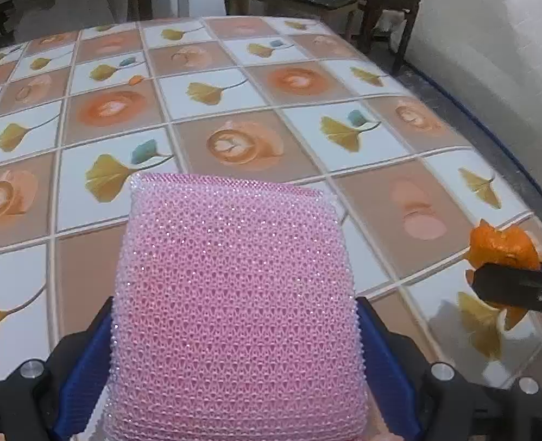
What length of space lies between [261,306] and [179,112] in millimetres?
236

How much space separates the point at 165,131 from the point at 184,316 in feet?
0.68

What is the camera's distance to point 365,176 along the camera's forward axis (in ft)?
0.86

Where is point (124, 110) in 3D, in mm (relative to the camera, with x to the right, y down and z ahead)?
(-138, -106, 286)

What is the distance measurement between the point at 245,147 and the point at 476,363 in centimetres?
23.5

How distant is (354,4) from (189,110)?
1.11 metres

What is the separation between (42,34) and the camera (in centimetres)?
91.2

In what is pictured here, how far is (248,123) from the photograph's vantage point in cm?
28.8

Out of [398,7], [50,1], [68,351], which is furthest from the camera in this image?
[398,7]

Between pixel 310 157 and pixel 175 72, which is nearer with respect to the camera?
pixel 310 157

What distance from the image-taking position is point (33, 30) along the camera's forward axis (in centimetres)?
86.8

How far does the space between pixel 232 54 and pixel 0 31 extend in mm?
1140

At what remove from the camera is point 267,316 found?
0.351 ft

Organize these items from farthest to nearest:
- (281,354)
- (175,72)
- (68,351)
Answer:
(175,72), (281,354), (68,351)

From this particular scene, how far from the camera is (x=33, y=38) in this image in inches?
34.90

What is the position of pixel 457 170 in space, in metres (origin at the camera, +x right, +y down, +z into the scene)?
(0.186, -0.048, 0.291)

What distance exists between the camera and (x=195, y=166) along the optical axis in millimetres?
245

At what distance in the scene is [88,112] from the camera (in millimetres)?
281

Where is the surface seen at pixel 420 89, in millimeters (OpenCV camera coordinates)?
(754, -635, 1454)

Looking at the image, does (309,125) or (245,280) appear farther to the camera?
(309,125)

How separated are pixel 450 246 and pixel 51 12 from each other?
1.47m

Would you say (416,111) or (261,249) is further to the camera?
(416,111)

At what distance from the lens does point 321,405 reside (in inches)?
3.79
